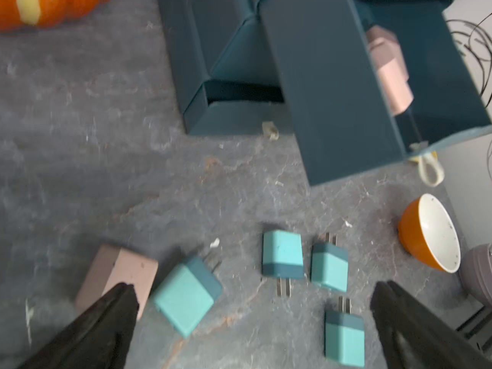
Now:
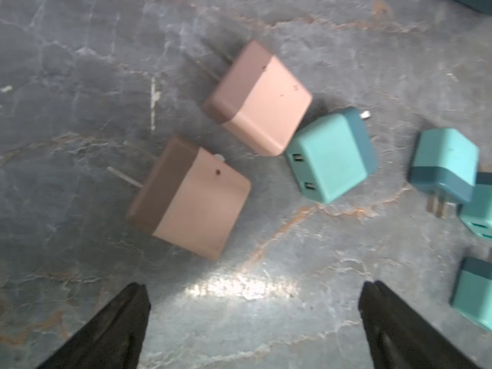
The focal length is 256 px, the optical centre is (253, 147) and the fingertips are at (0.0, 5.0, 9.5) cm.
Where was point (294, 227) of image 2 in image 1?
[173, 361]
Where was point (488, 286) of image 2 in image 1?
[339, 331]
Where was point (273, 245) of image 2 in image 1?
out of view
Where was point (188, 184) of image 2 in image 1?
out of view
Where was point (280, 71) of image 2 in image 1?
[128, 258]
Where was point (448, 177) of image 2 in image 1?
[281, 267]
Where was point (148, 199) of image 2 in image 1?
out of view
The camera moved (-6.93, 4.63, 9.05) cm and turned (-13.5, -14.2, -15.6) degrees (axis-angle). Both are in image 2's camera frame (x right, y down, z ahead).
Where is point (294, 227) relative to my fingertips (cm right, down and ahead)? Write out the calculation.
In image 1: (173, 361)
Lens distortion: small
Corrected for the turn = (173, 361) rotated by (13.5, 14.2, 15.6) degrees = (208, 251)
Shift in x = 208 - 294 = -86 px
Pixels from centre = 208 - 253 = -45 px
Depth = (focal length * move right - pixels from centre * move ahead) / shift = (256 * (-6.93) - (-45) * 9.05) / (-86) = (-1774.08 - (-407.25)) / (-86) = -1366.83 / (-86) = 15.9 cm
Right of the camera: about 2.5 cm
Down from the camera: about 4.6 cm
Offset = (right, down, depth) - fingertips = (2.5, 4.6, 15.9) - (0.0, 5.0, 9.5) = (2.5, -0.4, 6.4) cm
If I closed now, would that point be between the fingertips? no
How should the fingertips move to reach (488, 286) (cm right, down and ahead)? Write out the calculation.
In image 1: (339, 331)
Lens distortion: small
Corrected for the turn = (339, 331) rotated by (13.5, 14.2, 15.6) degrees = (353, 286)
Shift in x = 353 - 488 = -135 px
Pixels from centre = 353 - 253 = 100 px
Depth = (focal length * move right - pixels from centre * move ahead) / shift = (256 * (-6.93) - 100 * 9.05) / (-135) = (-1774.08 - 905) / (-135) = -2679.08 / (-135) = 19.8 cm
Right of the camera: about 18.2 cm
Down from the camera: about 10.0 cm
Offset = (right, down, depth) - fingertips = (18.2, 10.0, 19.8) - (0.0, 5.0, 9.5) = (18.2, 5.0, 10.3) cm
If I closed now, would that point be between the fingertips? no
